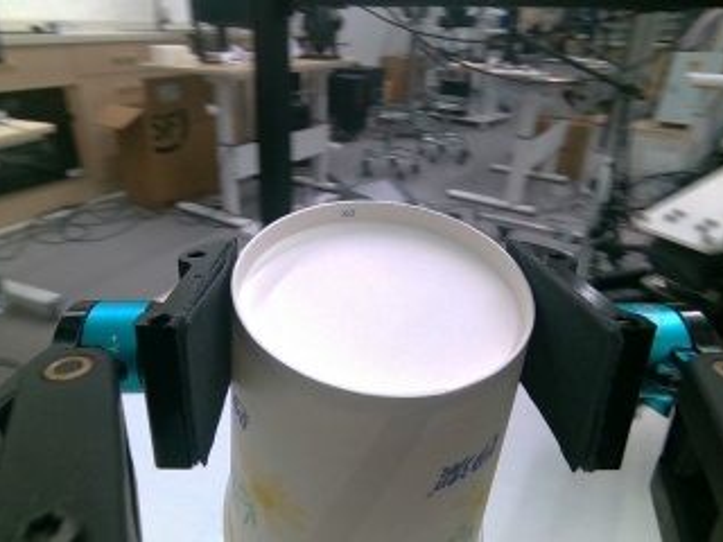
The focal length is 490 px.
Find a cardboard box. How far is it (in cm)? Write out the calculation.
Location: (166, 127)
Endpoints: (147, 80), (179, 200)
Size in pixels = √((179 - 147)² + (200 - 80)²) = 124 px
Real size ≈ 61.9 cm
Distance from the camera = focal length × real size / size in pixels = 490 × 61.9 / 124 = 244.6 cm
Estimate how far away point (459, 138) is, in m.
3.99
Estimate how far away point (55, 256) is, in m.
2.12
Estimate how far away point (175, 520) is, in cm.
33.2
